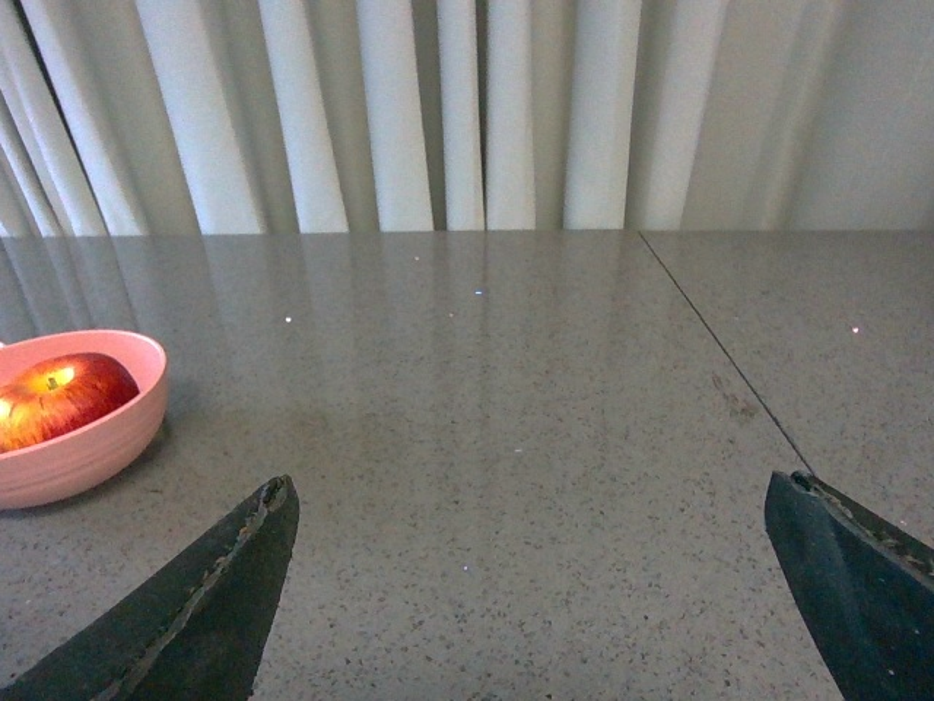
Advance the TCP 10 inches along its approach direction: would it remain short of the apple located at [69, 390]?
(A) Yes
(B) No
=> B
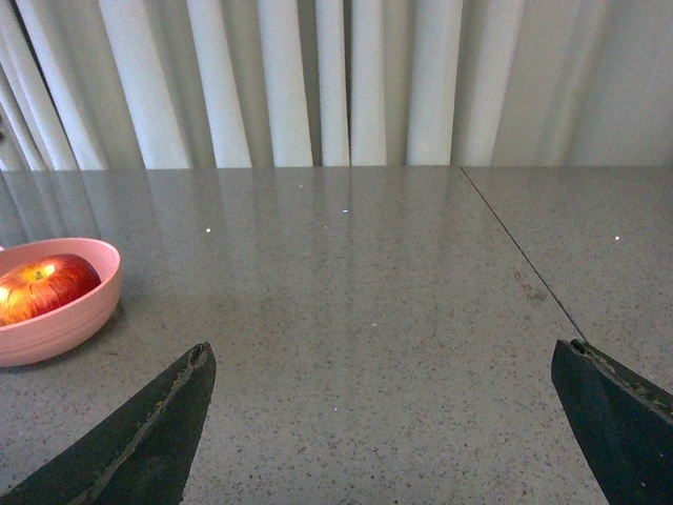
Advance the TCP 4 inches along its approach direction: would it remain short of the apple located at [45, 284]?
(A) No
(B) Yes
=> B
